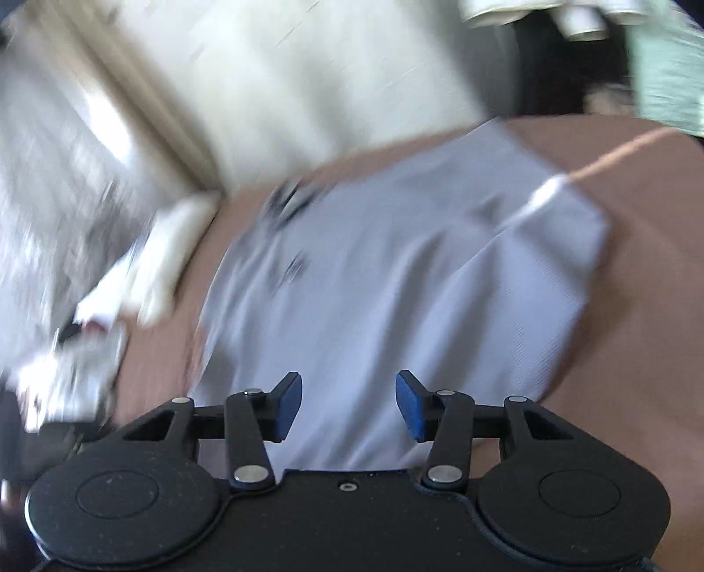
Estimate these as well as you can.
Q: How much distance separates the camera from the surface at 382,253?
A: 44.7 cm
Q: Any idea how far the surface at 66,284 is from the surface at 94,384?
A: 57.0 cm
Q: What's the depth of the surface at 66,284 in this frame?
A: 87.1 cm
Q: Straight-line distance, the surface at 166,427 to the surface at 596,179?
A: 54.3 cm
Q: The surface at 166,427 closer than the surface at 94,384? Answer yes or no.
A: yes
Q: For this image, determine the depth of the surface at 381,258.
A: 44.1 cm
